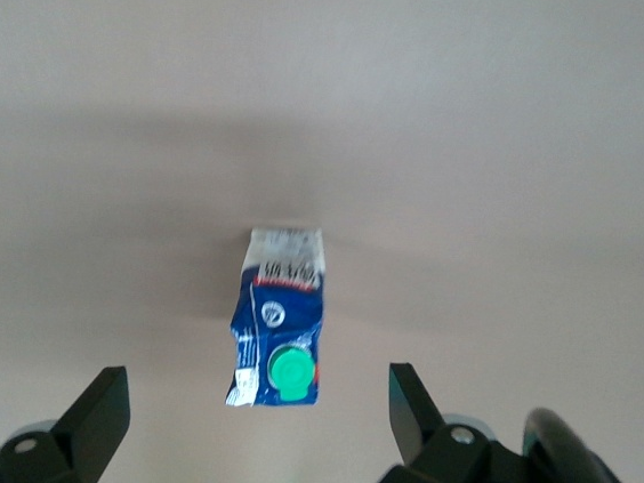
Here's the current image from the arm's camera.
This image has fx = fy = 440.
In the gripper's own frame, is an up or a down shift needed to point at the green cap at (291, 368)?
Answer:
Down.
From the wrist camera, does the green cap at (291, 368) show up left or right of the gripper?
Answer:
Right.
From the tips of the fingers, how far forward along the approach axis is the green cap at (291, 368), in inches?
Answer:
5.2 in.
